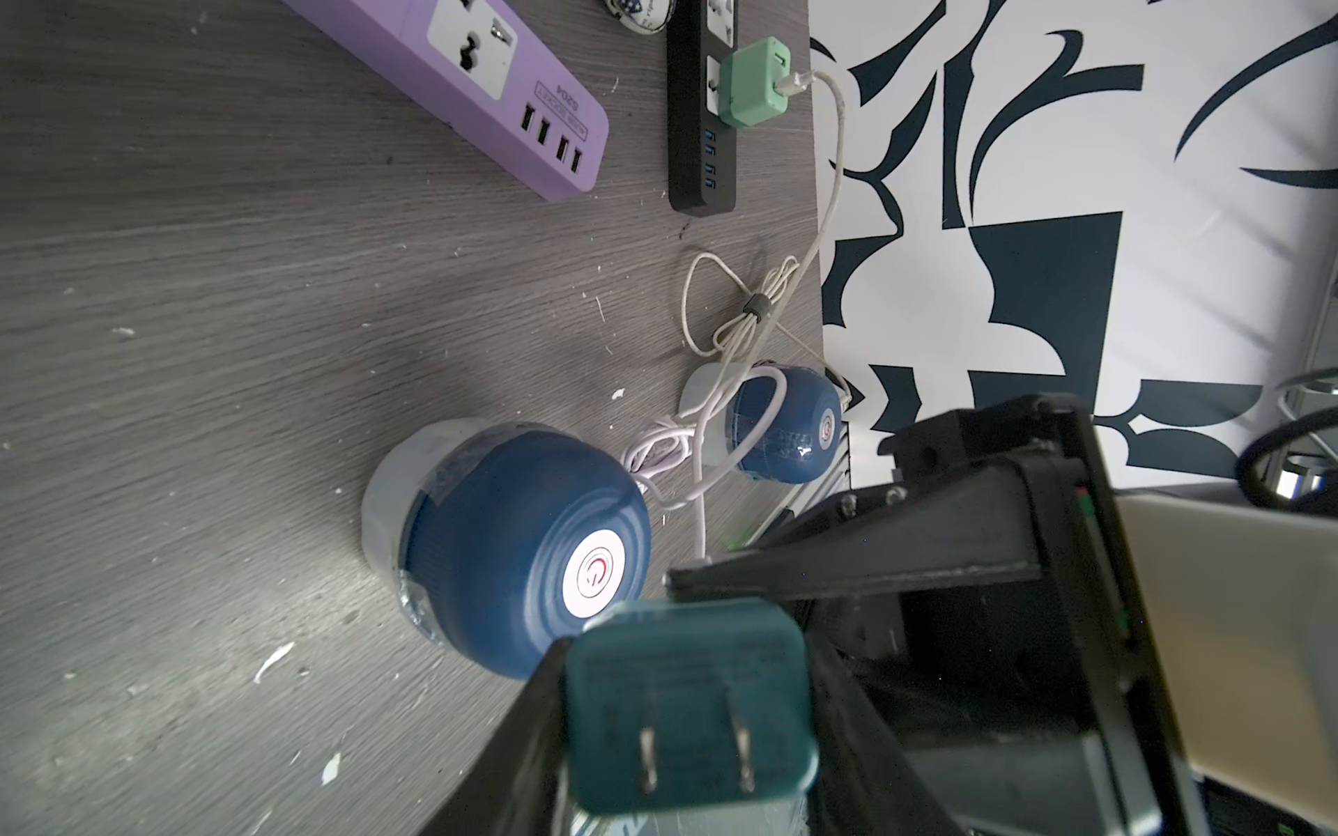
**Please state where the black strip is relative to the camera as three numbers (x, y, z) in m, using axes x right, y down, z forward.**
(0.014, -0.177, 0.334)

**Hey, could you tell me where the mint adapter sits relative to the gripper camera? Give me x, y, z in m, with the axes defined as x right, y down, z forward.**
(0.053, -0.222, 0.347)

